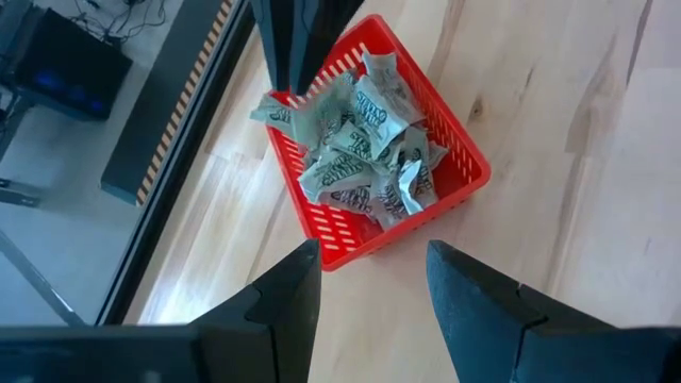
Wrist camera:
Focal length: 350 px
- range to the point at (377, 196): 23.4 cm
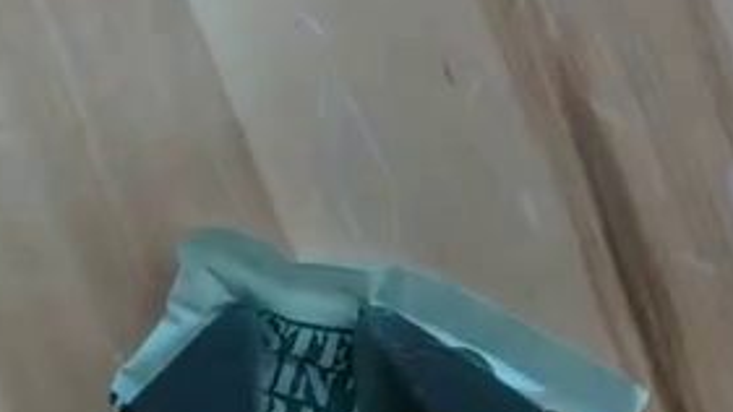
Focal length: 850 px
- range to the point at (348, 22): 10.4 cm
